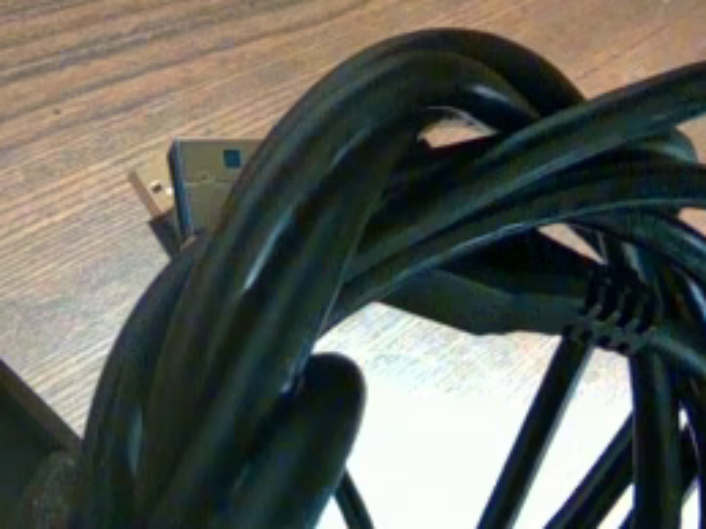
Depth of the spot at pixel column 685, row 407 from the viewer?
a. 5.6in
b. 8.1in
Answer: a
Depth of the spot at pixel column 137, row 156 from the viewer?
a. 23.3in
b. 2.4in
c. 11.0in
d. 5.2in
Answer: c
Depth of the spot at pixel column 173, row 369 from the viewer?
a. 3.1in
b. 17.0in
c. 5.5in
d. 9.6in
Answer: a
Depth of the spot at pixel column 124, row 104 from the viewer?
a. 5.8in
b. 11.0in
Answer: b
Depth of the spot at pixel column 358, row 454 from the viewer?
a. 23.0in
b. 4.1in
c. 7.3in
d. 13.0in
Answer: d
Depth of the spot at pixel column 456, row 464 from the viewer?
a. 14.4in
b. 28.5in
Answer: a
